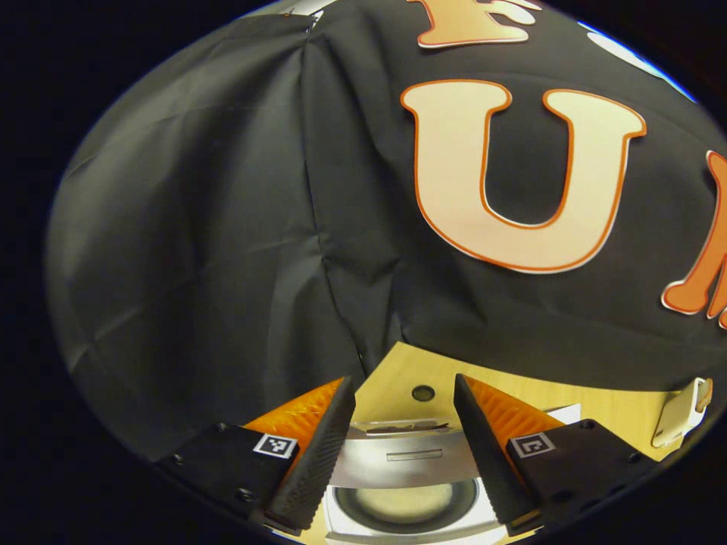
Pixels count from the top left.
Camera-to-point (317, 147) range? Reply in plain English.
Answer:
Close to 18.3 inches.
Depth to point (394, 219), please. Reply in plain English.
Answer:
Roughly 18.5 inches from the viewpoint.
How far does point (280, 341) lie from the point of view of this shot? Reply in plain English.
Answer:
About 22.8 inches from the camera.
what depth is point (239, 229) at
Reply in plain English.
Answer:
Roughly 17.8 inches.
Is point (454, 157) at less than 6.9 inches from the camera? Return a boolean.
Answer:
False
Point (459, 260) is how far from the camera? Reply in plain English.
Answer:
Somewhere near 14.7 inches.
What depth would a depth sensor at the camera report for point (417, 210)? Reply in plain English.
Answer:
Roughly 15.6 inches.
